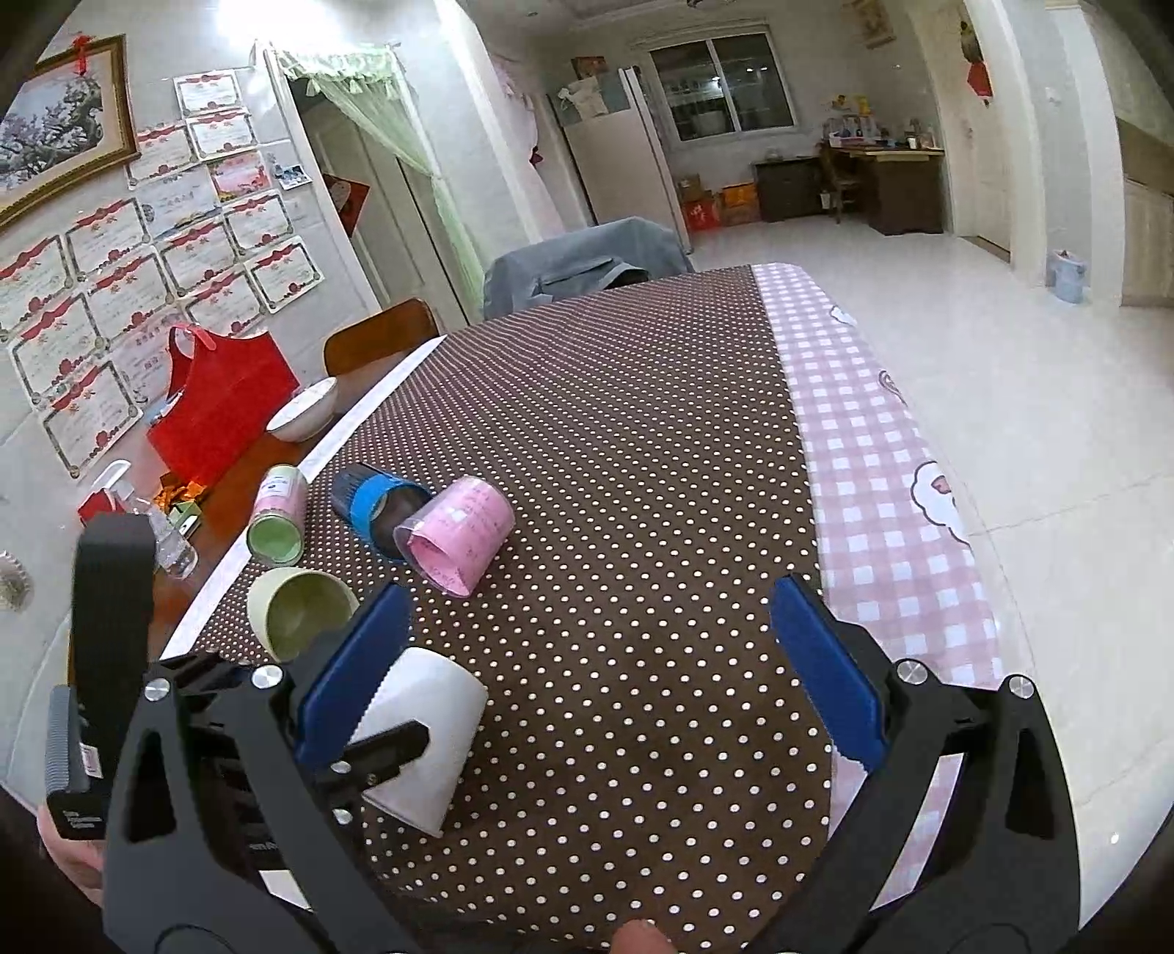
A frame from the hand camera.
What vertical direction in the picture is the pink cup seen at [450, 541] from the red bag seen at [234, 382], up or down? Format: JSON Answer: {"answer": "down"}
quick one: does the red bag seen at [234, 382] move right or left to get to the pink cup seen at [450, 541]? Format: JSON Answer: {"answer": "right"}
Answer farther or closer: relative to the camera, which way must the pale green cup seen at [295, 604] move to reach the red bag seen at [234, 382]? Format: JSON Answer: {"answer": "farther"}
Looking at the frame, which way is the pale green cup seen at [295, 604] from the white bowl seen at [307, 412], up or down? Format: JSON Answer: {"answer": "down"}
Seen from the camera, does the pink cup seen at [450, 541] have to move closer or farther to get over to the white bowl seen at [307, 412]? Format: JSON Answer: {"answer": "farther"}
